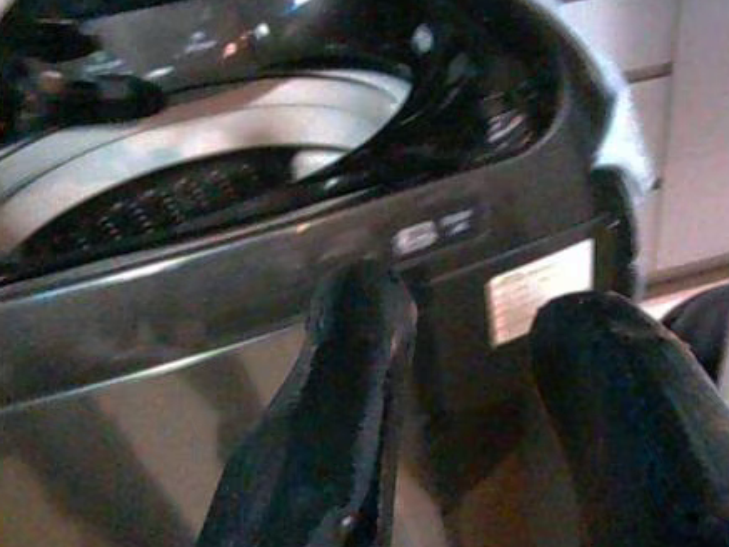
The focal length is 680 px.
Seen from the camera, the spot at x=125, y=294 lies at a depth of 30.0 cm.
Straight-line distance, the spot at x=706, y=421 to the spot at x=17, y=180: 67.6 cm.
From the viewpoint of this photo, the spot at x=559, y=397 is 8.5 cm away.
The segment joining the spot at x=125, y=294 and the spot at x=559, y=397 has a length of 24.9 cm.
